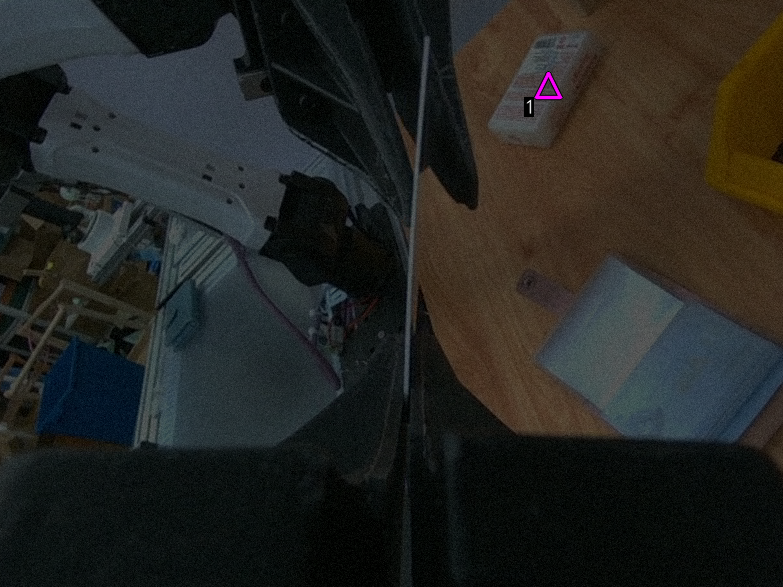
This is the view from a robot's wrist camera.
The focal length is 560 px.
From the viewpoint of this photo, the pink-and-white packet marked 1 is 51 cm away.
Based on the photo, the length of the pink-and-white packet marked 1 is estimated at 12 cm.
